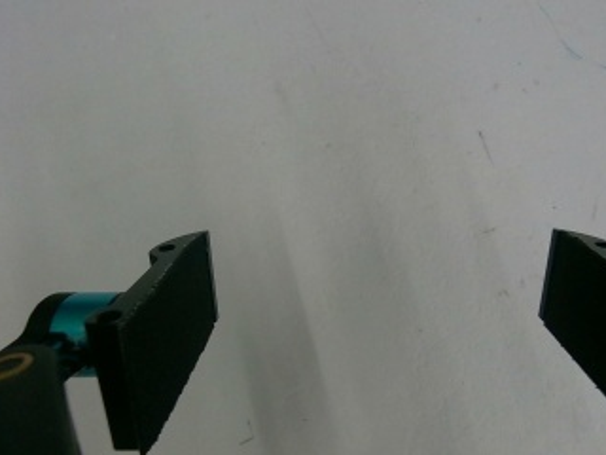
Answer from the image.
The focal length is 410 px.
What's the distance to pixel [400, 19] from the camera position? Tell me briefly. Looks like 19.2 cm.
Can you tell how much farther the camera is from pixel [502, 38] than from pixel [192, 349]? Tell me briefly. Roughly 10.3 cm farther from the camera.
Order pixel [266, 179] and pixel [33, 355] by distance to the camera: which is closest? Tell me briefly. Pixel [33, 355] is closest.
What's the depth of pixel [186, 429] in this frame? Tell me briefly. 15.3 cm from the camera.
What depth would a depth sensor at the camera report for pixel [154, 190]? Tell me briefly. I'd say 17.1 cm.
Please estimate how far pixel [502, 38] lies from pixel [400, 19]. Tell me briefly. 5.1 cm
Between pixel [33, 355] and pixel [154, 190], what's the distance? Tell me briefly. The distance is about 11.4 cm.
